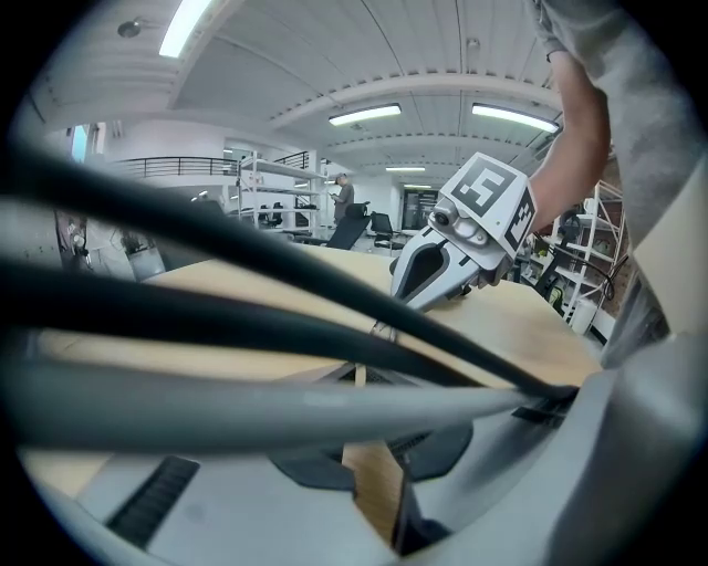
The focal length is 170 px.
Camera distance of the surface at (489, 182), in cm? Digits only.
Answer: 11.3
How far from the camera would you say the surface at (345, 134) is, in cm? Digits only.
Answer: 307.1
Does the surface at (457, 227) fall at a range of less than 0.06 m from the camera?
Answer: No.
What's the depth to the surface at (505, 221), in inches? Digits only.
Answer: 4.1
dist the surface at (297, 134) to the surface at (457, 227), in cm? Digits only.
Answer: 456.4
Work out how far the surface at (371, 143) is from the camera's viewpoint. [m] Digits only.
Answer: 3.439
